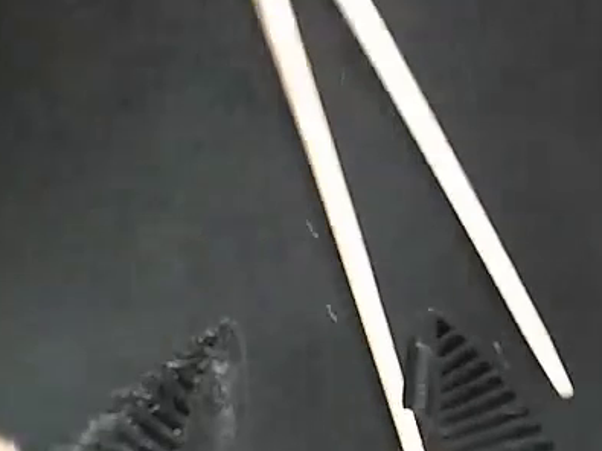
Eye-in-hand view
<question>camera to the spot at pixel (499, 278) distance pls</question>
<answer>roughly 7.6 in</answer>
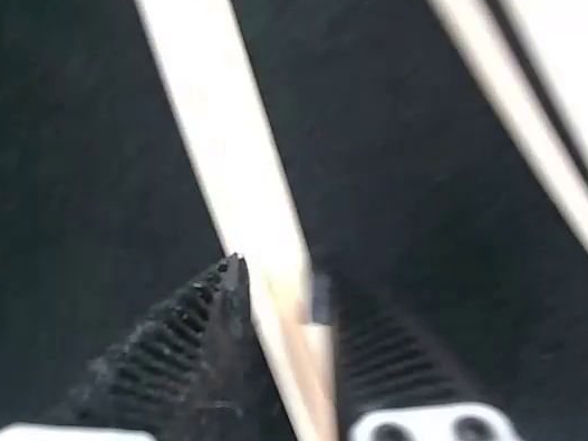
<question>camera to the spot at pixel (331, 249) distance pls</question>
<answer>roughly 5.3 in</answer>
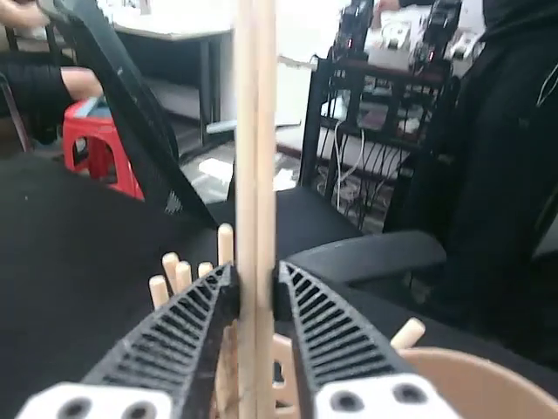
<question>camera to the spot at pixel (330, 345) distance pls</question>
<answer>roughly 3.6 in</answer>
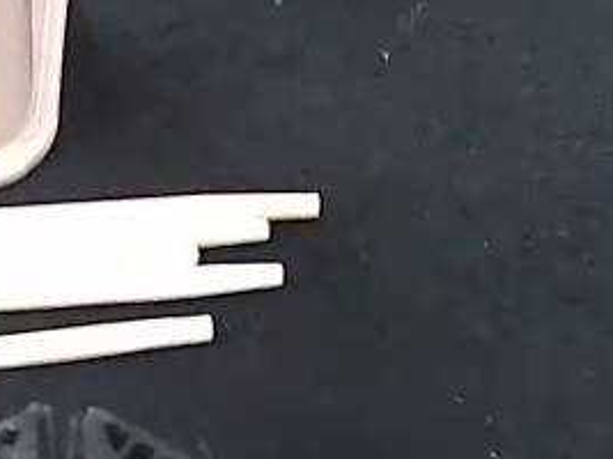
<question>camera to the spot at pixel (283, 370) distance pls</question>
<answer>roughly 7.6 in</answer>
